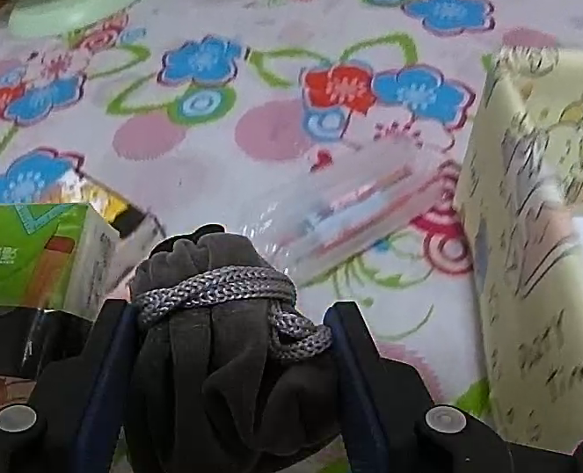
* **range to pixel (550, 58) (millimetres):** 188
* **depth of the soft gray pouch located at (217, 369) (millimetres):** 110
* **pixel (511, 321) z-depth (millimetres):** 167
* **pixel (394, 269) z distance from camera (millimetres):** 255
